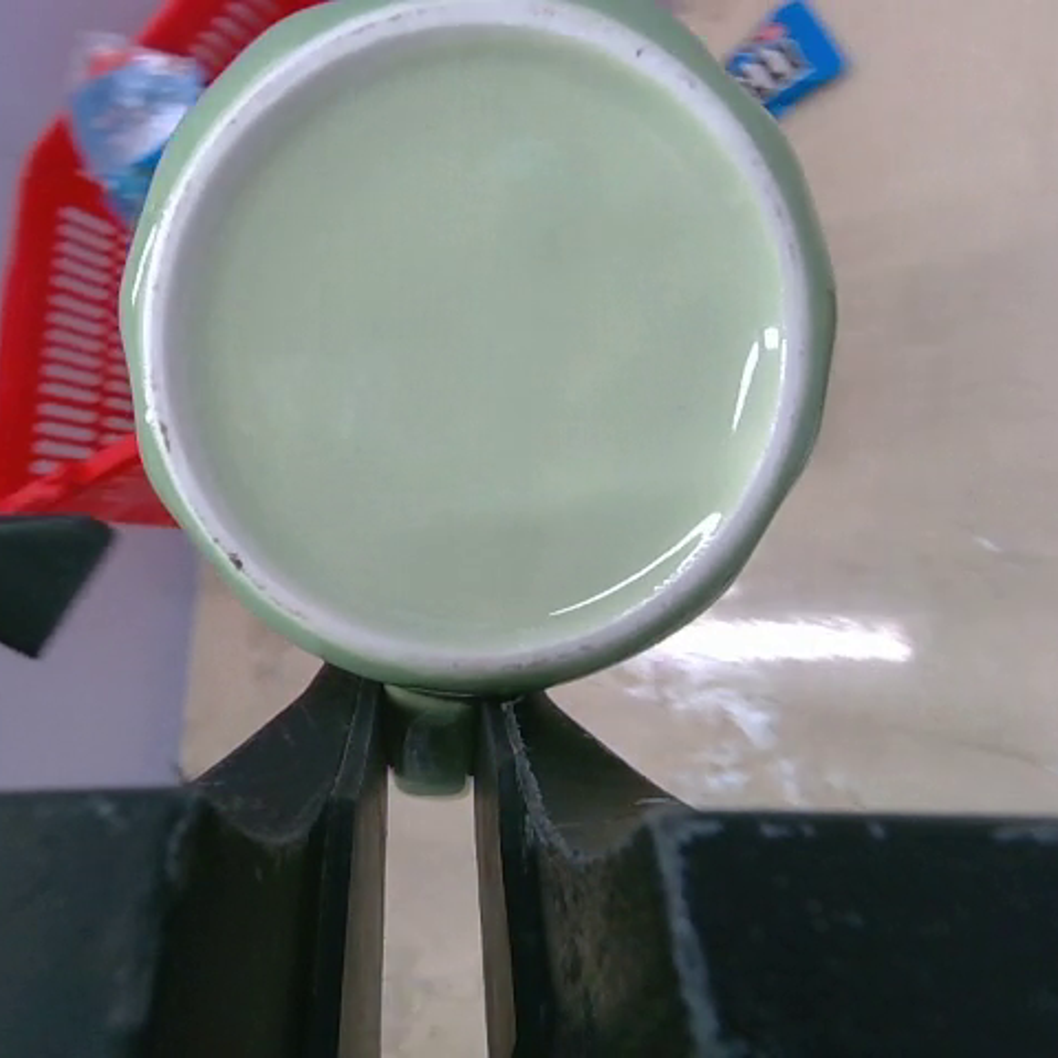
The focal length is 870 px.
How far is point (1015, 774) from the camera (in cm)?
36.2
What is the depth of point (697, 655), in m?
0.474
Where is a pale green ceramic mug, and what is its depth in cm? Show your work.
Location: (481, 307)
Edges: (126, 346), (829, 346)
Apparent size = 829 - 126 = 703 px
Physical size ≈ 7.6 cm
Distance = focal length × physical size / apparent size = 870 × 7.6 / 703 = 9.4 cm
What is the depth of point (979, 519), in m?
0.389
